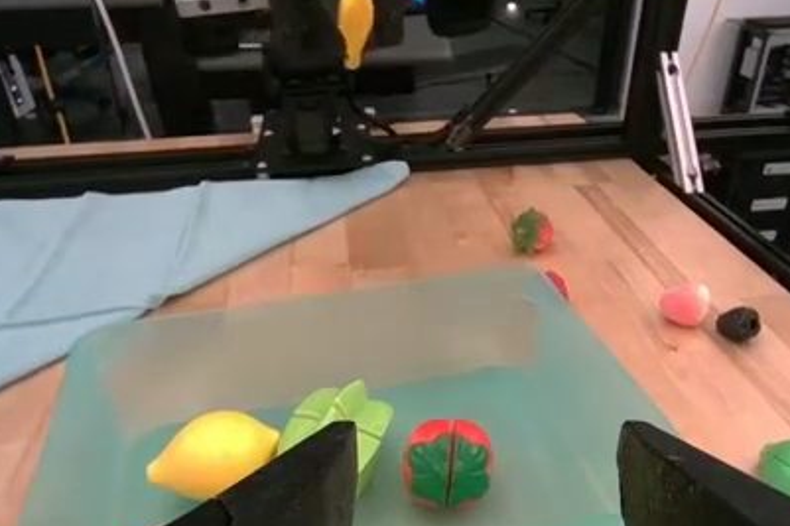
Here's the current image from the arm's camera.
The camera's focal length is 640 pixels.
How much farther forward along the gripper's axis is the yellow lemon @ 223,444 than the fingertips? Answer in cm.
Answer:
16.8 cm
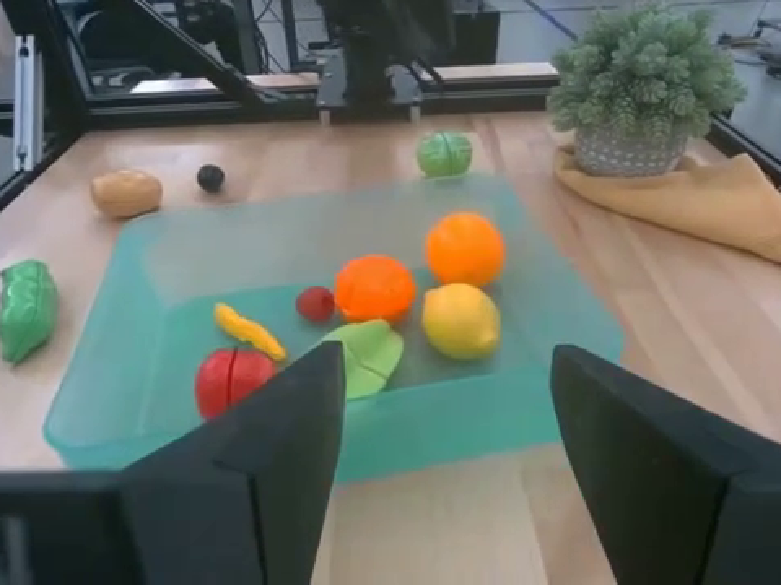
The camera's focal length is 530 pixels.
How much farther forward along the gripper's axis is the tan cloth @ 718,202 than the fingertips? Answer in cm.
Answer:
31.6 cm
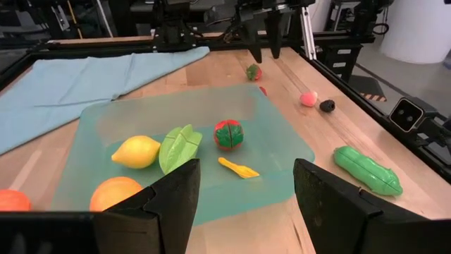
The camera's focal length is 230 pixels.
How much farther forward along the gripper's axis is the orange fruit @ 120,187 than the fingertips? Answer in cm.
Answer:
9.5 cm
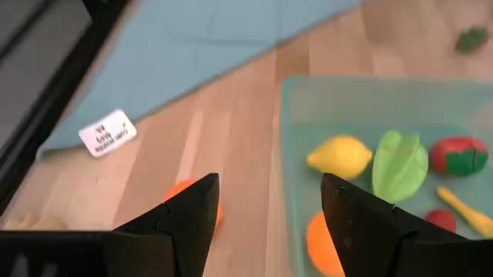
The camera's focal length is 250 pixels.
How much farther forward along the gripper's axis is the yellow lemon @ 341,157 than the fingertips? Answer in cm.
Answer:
11.6 cm
